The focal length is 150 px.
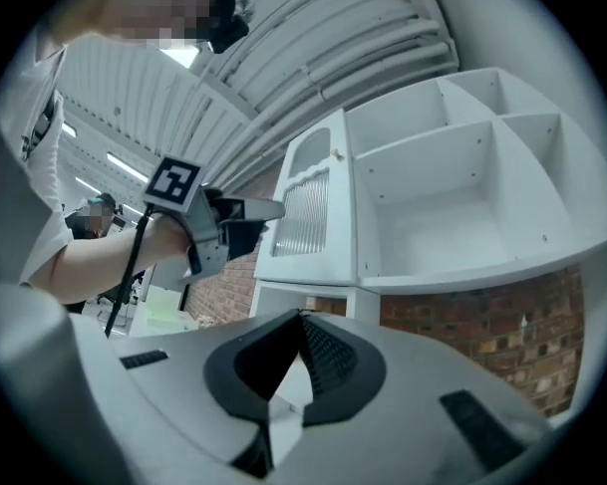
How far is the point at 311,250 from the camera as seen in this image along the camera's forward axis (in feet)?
1.119

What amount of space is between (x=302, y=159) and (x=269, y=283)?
1.484 feet

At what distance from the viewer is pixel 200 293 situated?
4.903ft

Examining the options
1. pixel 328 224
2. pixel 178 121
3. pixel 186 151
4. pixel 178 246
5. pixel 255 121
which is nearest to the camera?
pixel 178 246

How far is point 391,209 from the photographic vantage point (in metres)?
0.501

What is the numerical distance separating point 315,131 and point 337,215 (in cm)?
47.9

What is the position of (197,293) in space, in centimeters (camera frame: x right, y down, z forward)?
(-126.7, 62.8, 154.9)

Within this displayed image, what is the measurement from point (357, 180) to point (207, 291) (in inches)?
65.93

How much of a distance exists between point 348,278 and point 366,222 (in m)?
0.173

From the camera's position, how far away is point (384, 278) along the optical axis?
9.12 inches

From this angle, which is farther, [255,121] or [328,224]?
[255,121]

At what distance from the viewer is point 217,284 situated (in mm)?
1284

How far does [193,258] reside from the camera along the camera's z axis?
16.4 centimetres

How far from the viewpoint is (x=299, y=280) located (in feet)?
1.062

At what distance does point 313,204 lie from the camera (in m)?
0.395

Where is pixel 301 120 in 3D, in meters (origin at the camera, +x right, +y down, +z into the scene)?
(-0.011, -1.043, 1.059)

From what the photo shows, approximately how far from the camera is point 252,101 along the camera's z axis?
1.160 m

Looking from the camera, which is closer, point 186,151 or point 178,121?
point 178,121

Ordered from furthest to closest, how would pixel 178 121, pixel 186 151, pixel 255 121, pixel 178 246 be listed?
pixel 186 151 → pixel 178 121 → pixel 255 121 → pixel 178 246

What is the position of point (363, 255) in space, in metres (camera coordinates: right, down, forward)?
(0.124, 0.028, 0.302)

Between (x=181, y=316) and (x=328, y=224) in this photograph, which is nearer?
(x=328, y=224)

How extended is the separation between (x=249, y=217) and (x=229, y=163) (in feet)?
7.702

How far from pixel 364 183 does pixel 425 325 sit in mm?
484
